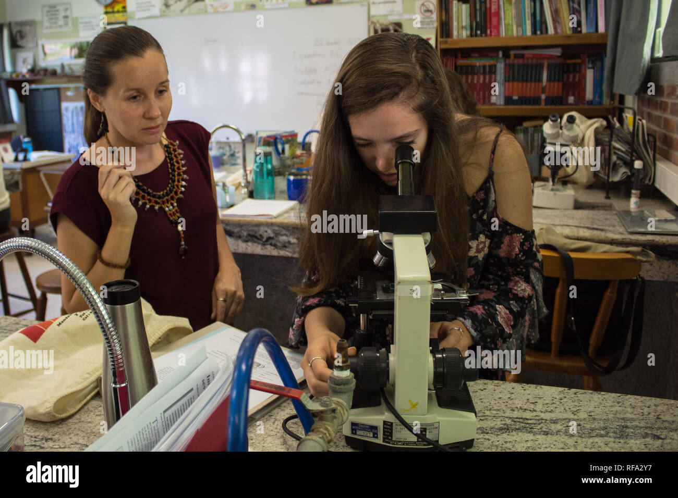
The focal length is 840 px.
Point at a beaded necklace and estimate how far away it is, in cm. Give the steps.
Pixel: (169, 193)
Edges: (167, 141), (182, 259)
Apparent size = √((182 − 167)² + (259 − 141)²) = 119 px
Real size ≈ 24.8 cm
Distance from the camera = focal length × real size ÷ apparent size = 840 × 24.8 ÷ 119 = 175.1 cm
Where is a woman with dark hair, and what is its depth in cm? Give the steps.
Pixel: (447, 174)
Edges: (384, 33), (482, 374)
Apparent size = √((482 − 384)² + (374 − 33)²) = 355 px
Real size ≈ 60.7 cm
Distance from the camera = focal length × real size ÷ apparent size = 840 × 60.7 ÷ 355 = 143.6 cm
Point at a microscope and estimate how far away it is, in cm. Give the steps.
Pixel: (413, 359)
Edges: (402, 145), (411, 448)
Apparent size = √((411 − 402)² + (448 − 145)²) = 303 px
Real size ≈ 40.4 cm
Distance from the camera = focal length × real size ÷ apparent size = 840 × 40.4 ÷ 303 = 112.0 cm
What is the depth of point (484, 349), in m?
1.352
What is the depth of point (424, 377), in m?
1.100
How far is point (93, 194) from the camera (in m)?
1.612
